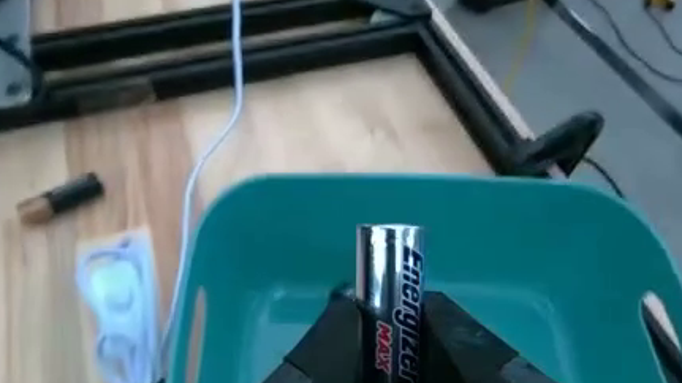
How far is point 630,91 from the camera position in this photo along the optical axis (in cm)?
179.9

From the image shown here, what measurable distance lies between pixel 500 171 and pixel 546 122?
1.450 meters

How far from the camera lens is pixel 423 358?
0.087 meters

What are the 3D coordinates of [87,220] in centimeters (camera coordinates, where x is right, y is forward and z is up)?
(-15.4, 30.5, -1.8)

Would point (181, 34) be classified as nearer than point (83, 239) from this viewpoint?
No

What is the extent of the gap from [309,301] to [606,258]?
150mm

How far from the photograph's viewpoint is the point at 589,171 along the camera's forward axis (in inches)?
61.06

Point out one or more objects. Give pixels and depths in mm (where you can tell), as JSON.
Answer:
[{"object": "bin", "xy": [524, 261], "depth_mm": 277}, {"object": "clear plastic bag", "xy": [117, 301]}, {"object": "black-and-silver battery", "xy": [390, 325], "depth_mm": 93}]

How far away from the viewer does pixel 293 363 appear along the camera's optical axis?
7.2 cm

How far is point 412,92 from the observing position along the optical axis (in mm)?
393

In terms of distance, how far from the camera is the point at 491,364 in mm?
72

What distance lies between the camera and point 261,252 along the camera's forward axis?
25.7 cm

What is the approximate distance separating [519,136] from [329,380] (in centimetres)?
31.3

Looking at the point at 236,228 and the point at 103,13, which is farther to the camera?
the point at 103,13

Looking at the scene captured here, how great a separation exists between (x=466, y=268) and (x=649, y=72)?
6.362 ft

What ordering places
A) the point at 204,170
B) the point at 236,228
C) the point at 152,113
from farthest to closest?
the point at 152,113 → the point at 204,170 → the point at 236,228

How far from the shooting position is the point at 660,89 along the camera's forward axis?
5.955ft

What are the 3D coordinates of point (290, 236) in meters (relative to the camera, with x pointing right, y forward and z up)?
(-0.026, 0.257, -0.023)
